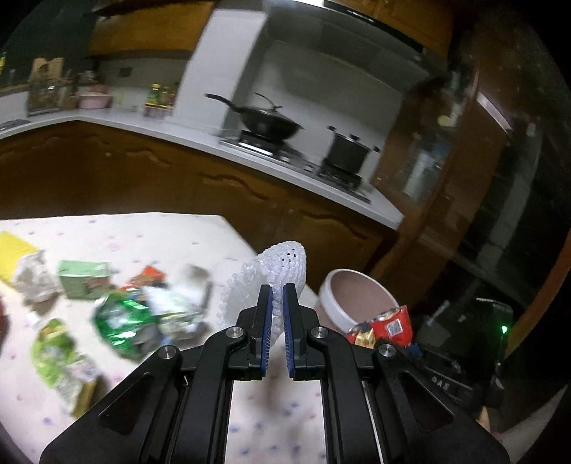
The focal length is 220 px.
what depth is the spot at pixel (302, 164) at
approx. 1010 mm
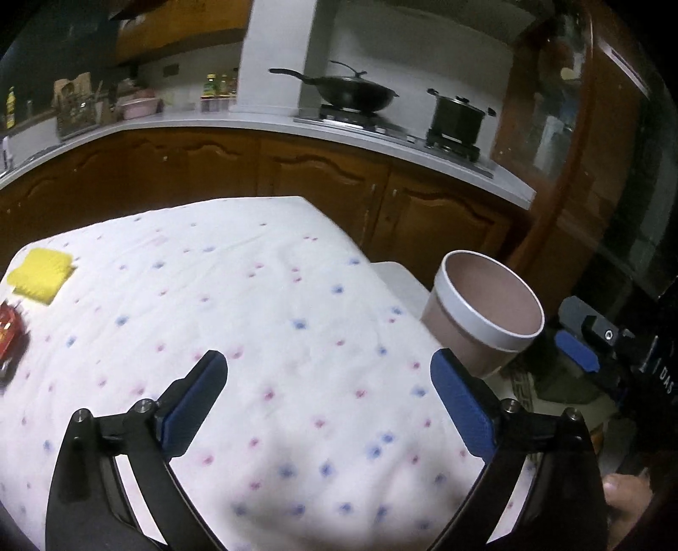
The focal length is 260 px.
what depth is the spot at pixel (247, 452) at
approx. 160 mm
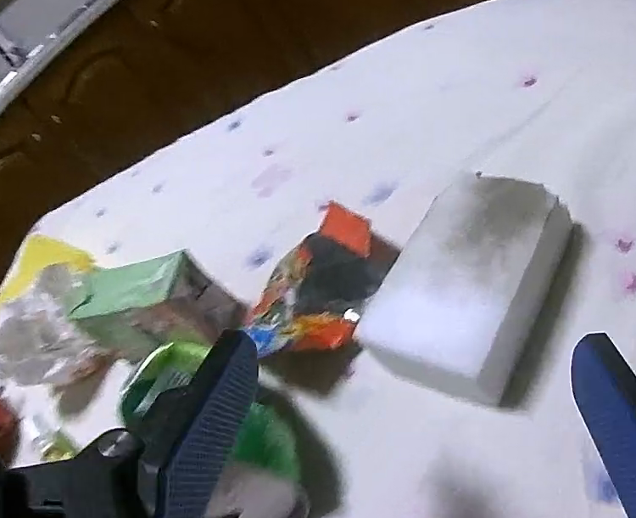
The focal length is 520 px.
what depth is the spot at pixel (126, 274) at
approx. 268 mm
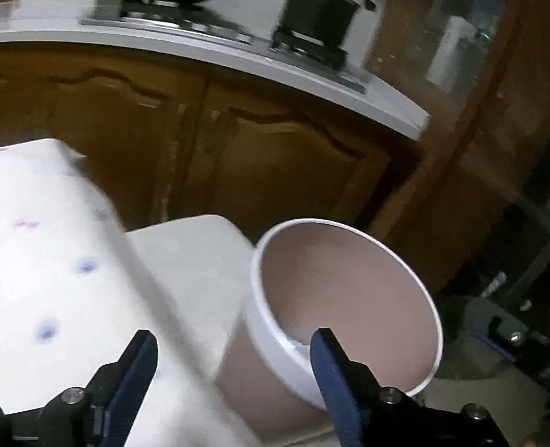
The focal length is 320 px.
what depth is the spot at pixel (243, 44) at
approx. 635 mm
